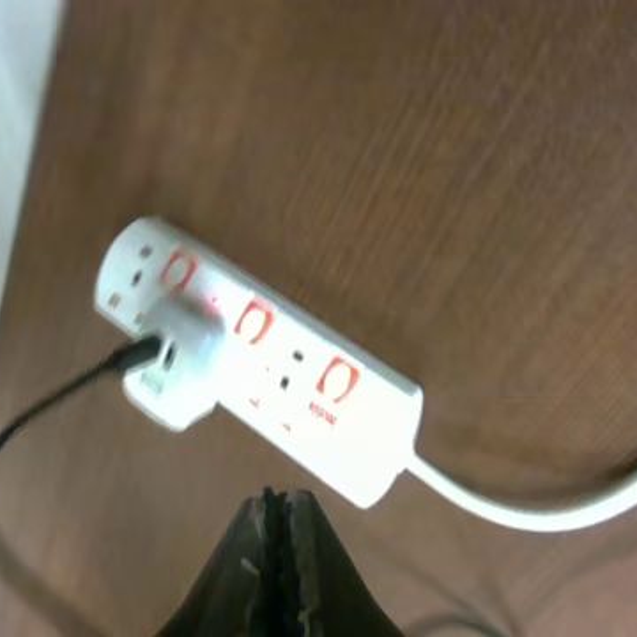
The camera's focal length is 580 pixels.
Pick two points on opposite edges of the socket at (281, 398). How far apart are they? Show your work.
Real span ~ 20.7 cm
Edges: (98, 279), (397, 474)
Span in pixels = sqrt((397 - 98)**2 + (474 - 279)**2) = 357 px
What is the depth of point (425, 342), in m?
0.29
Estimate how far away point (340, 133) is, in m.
0.28
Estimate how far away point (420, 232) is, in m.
0.28
